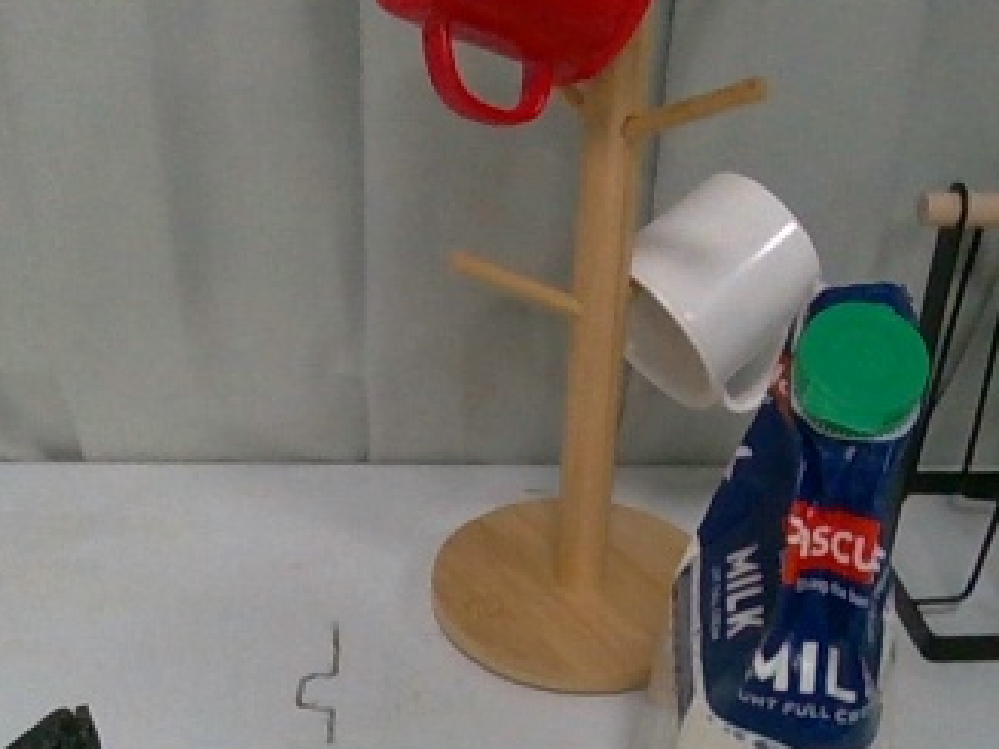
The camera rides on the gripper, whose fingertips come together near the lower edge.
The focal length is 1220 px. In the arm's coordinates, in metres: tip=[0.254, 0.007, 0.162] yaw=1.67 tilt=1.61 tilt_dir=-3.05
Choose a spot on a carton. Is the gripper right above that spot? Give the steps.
Carton: pixel (789, 661)
Where the gripper would land: below the image
Error right in the image ≈ 0.073 m
Error up in the image ≈ 0.156 m
Image right, in the arm's axes = (cos(yaw), sin(yaw)) = (cos(1.67), sin(1.67)) = (-0.099, 0.995)
Image up, in the arm's axes = (-sin(yaw), cos(yaw)) = (-0.995, -0.099)
Move = error right · image right + error up · image up = 0.073 · (-0.099, 0.995) + 0.156 · (-0.995, -0.099) = (-0.162, 0.057) m
New position = tip + move = (0.254, 0.007) + (-0.162, 0.057) = (0.092, 0.064) m
Length of the move = √((-0.162)² + 0.057²) = 0.172 m
Lined up (within 0.02 m)? 0.172 ≥ 0.02, so no
